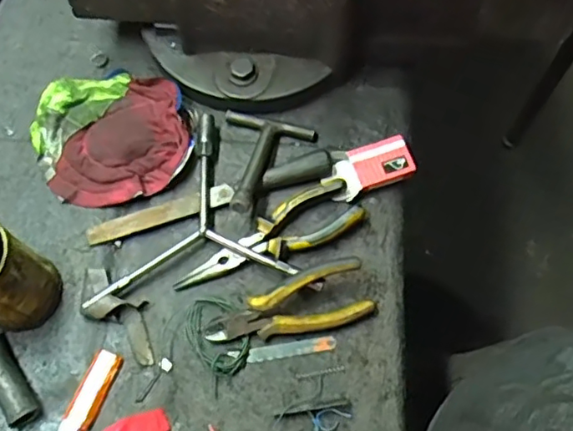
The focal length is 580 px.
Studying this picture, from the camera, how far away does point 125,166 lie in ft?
1.97

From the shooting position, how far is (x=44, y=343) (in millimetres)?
549

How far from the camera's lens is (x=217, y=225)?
1.951 feet

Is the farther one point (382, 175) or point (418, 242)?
point (418, 242)

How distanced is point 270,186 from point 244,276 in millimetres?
97

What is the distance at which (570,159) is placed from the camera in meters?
1.43

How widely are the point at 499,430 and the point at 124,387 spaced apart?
323mm

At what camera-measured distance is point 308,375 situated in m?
0.55

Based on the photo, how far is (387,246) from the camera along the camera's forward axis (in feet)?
1.93

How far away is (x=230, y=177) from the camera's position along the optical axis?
62.2cm

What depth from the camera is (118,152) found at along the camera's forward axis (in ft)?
1.98

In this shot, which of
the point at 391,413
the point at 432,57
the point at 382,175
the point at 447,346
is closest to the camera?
the point at 391,413

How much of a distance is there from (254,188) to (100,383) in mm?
230

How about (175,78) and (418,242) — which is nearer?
(175,78)

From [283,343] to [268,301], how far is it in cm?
5.0

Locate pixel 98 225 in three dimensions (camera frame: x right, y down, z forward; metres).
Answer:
(-0.191, 0.011, 0.590)

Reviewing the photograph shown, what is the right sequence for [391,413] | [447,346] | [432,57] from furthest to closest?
1. [447,346]
2. [432,57]
3. [391,413]

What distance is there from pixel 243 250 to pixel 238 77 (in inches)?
7.42

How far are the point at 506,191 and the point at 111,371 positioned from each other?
1.15 metres

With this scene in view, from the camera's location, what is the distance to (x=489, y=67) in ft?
2.19

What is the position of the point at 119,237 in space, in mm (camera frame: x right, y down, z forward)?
(-171, 23, 594)

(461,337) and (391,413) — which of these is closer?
(391,413)

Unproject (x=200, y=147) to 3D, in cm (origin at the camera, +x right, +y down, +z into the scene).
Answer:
(-9.1, -7.1, 61.1)
